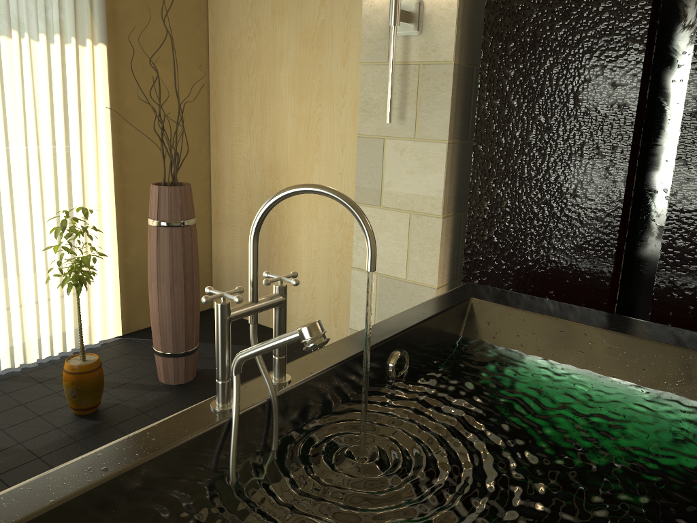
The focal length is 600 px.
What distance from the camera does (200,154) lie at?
12.4 feet

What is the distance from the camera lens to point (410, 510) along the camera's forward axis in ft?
3.65

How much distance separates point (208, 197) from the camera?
3.89m

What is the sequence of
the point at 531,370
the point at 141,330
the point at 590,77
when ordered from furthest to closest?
1. the point at 141,330
2. the point at 590,77
3. the point at 531,370

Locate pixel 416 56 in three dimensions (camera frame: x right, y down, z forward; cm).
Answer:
(28, -80, 247)

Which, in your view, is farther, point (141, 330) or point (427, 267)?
point (141, 330)

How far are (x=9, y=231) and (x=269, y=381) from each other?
7.34 ft

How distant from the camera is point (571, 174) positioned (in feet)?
7.20

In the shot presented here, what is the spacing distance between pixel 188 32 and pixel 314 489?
3087mm

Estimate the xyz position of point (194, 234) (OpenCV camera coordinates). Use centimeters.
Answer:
(-73, -8, 285)

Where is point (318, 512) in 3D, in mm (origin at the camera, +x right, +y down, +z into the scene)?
(-54, 474, 1101)

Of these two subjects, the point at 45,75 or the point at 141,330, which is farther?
the point at 141,330

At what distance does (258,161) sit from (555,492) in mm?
2768

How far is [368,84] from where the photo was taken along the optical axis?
8.66 feet

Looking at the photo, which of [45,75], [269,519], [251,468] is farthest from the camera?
[45,75]

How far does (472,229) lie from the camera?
8.10ft

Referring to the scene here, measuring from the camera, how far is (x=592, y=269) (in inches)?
86.7

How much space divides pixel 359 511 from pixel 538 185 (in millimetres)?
1538

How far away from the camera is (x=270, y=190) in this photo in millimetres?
3563

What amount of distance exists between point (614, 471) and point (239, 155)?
2.90 m

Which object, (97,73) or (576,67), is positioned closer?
(576,67)

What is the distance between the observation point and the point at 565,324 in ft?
6.02

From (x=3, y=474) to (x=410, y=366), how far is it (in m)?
1.60
